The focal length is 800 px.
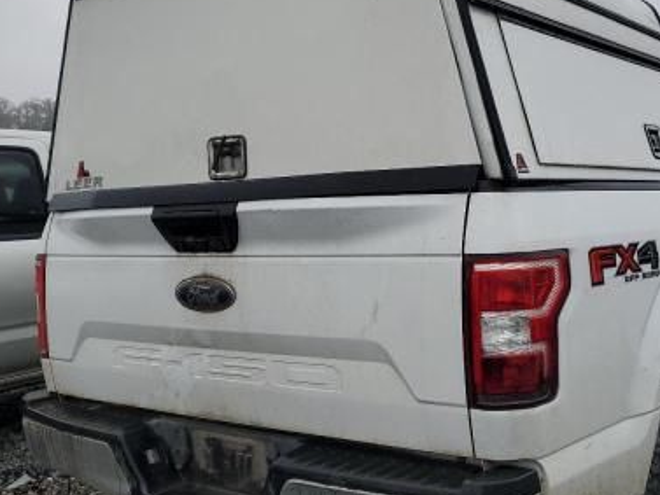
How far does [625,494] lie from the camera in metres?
2.18

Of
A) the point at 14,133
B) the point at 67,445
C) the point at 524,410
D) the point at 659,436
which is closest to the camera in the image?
the point at 524,410

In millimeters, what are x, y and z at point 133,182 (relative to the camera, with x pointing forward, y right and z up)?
(2821, -660, 220)

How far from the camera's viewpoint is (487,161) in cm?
200

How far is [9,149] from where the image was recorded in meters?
5.16

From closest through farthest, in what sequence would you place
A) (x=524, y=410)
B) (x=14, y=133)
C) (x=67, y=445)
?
(x=524, y=410), (x=67, y=445), (x=14, y=133)

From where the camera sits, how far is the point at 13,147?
517 cm

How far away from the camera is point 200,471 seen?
8.60 ft

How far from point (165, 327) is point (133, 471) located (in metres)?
0.46

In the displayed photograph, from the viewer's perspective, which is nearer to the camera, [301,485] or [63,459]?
[301,485]

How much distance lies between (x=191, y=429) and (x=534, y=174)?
1357 mm

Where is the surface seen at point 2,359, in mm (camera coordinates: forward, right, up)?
(4814, -1854, -641)

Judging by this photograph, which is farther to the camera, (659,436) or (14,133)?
(14,133)

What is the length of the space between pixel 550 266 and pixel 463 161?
35cm

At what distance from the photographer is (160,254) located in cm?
264

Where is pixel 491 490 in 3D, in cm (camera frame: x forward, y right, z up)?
(187, 38, -58)

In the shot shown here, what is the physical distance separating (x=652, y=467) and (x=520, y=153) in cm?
105

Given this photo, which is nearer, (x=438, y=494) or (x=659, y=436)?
(x=438, y=494)

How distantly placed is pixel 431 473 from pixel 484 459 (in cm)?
15

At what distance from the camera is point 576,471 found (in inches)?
79.5

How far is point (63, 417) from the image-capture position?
114 inches

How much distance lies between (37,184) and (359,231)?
3.60 m

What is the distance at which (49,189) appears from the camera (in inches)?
123
